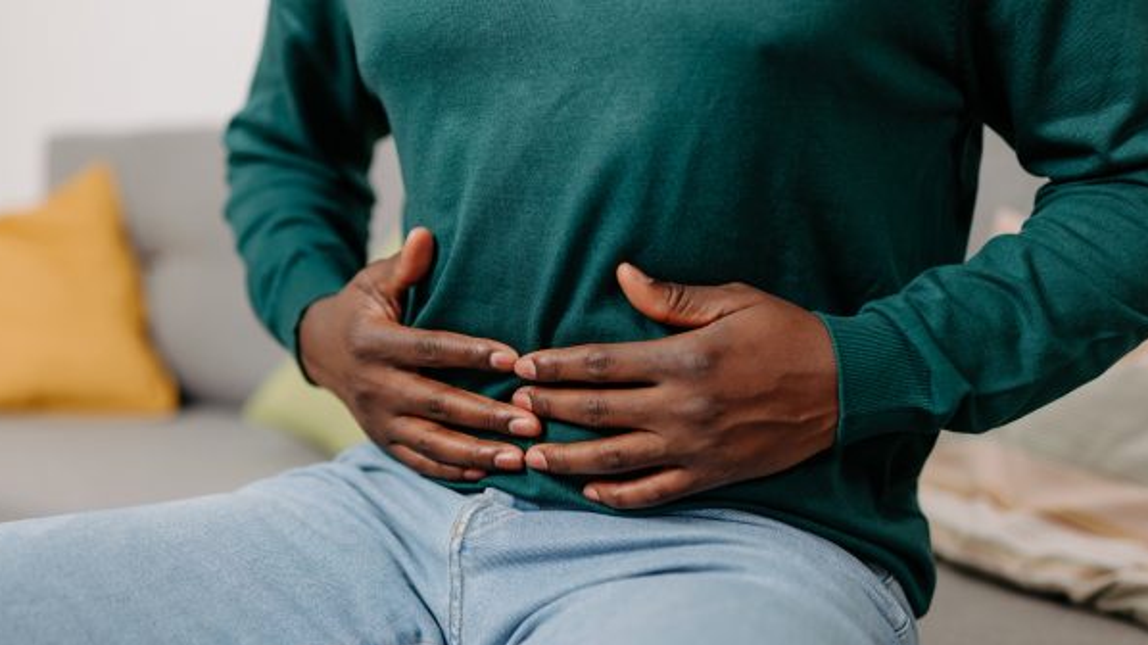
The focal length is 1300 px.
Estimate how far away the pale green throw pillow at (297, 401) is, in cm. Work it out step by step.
Opposite edges: (263, 381), (343, 452)
Physical size ≈ 14.9 cm
Apparent size = sqrt((343 - 263)^2 + (452 - 381)^2) = 107 px
Distance = focal length * physical size / apparent size = 1300 * 14.9 / 107 = 181.0 cm
